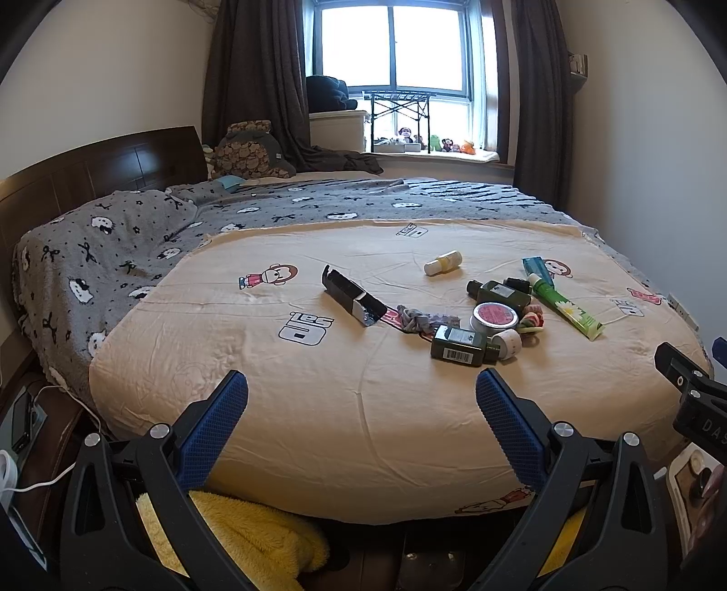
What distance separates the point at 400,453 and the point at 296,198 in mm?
1015

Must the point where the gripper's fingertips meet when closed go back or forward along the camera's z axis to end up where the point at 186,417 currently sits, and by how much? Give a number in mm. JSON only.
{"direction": "back", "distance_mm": 58}

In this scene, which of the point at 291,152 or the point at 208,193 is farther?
the point at 291,152

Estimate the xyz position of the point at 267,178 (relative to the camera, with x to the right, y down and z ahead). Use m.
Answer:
(-0.594, -0.709, 1.569)

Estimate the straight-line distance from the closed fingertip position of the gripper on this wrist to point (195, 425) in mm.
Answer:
81

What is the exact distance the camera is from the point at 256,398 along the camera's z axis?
281mm

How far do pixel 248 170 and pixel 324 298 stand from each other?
1.519 metres

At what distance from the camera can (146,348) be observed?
13.17 inches

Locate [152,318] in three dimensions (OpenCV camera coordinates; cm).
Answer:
(-37.9, 4.6, 39.9)

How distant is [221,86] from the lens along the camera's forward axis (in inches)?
54.09

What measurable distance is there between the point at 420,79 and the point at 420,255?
2.351 metres

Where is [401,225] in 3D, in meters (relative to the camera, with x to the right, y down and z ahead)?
(0.100, -0.179, 0.720)

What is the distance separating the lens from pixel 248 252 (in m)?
0.637

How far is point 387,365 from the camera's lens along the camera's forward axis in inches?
12.42

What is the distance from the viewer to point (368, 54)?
6.035 ft

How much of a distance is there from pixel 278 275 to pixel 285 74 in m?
1.574

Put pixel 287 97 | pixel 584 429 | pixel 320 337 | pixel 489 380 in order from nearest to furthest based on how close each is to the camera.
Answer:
1. pixel 489 380
2. pixel 584 429
3. pixel 320 337
4. pixel 287 97

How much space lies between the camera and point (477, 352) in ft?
0.966

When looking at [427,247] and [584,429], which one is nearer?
[584,429]

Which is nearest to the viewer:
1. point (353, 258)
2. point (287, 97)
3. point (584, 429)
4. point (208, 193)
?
point (584, 429)

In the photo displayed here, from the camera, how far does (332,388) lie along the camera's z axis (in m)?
0.291

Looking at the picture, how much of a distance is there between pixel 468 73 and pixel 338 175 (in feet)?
5.664

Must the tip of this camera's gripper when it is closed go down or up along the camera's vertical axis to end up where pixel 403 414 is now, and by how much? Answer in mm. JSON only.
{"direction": "down", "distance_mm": 87}

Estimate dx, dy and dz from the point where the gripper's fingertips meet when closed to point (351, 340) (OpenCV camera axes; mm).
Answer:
(-16, 26, 226)

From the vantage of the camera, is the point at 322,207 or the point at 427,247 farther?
the point at 322,207

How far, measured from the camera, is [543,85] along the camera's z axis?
1.147 meters

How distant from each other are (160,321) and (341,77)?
2544 mm
